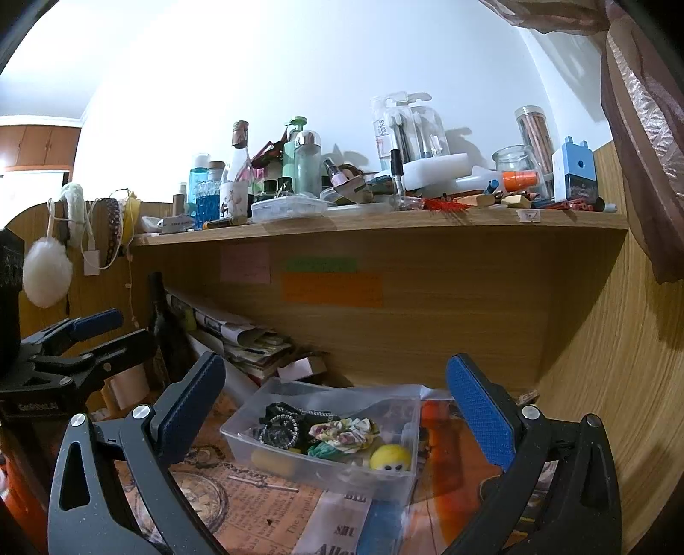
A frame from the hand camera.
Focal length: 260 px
Give the depth of the shelf seen at 385,224 relative to the camera.
The depth is 22.9 cm.
Along the viewing direction, how far away is the surface at 502,173?
Looks like 22.0 cm.
Where along the depth axis is the surface at 243,187, counting from the camera?
The camera is 33.2 cm from the surface at 243,187.
What's the z-distance of the surface at 170,213 from the camera?
Close to 51.2 cm.
